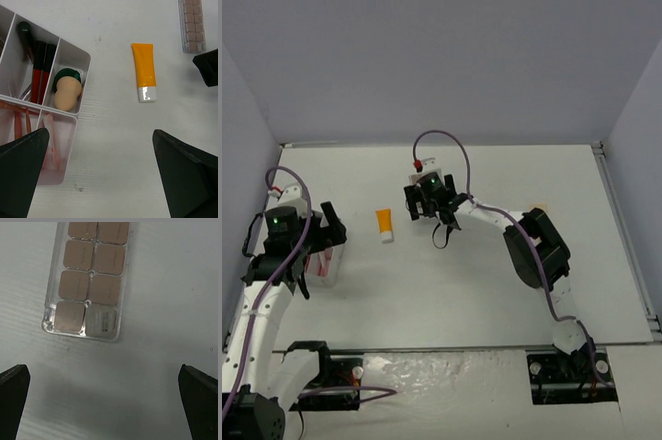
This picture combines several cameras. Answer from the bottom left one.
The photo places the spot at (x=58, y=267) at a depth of 7.2 in.
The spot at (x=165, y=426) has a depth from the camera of 7.1 in.
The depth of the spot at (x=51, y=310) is 7.2 in.
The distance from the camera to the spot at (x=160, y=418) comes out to 7.1 in.
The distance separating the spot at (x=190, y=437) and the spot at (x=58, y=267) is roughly 6.0 in.
